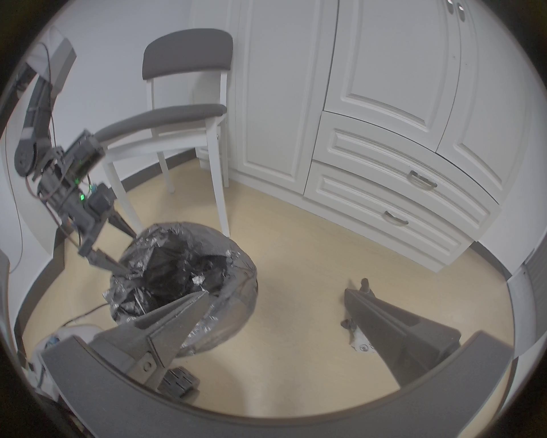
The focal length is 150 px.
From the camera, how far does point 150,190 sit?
0.754 metres

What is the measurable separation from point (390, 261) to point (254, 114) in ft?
2.848

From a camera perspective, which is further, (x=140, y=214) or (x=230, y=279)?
(x=140, y=214)

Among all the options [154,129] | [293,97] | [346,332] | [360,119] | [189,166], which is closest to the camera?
[154,129]

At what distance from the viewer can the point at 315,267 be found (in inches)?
19.67

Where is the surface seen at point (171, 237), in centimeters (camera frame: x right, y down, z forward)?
(-19.9, 3.6, 25.1)

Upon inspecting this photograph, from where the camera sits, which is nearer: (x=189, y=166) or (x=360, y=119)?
(x=360, y=119)

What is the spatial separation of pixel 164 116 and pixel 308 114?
45.1cm

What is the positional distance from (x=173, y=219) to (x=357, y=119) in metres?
0.834

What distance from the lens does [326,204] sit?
62.9 centimetres

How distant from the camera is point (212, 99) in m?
0.594

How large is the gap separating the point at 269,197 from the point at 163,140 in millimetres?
566

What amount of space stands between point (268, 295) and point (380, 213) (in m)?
0.519

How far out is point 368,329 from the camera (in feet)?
0.201

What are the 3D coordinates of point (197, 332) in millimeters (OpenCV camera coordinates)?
(-95, 141, 143)

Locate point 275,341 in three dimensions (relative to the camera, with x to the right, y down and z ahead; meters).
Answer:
(0.005, 0.320, 0.321)

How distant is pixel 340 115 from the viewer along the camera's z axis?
396mm

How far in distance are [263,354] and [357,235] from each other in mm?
603

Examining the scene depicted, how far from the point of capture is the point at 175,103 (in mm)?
750

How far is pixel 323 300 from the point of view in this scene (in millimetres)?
414

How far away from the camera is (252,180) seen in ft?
2.634

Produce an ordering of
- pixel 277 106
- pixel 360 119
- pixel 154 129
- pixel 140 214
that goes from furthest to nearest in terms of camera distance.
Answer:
pixel 140 214 → pixel 277 106 → pixel 360 119 → pixel 154 129

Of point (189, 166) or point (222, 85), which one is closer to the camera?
point (222, 85)
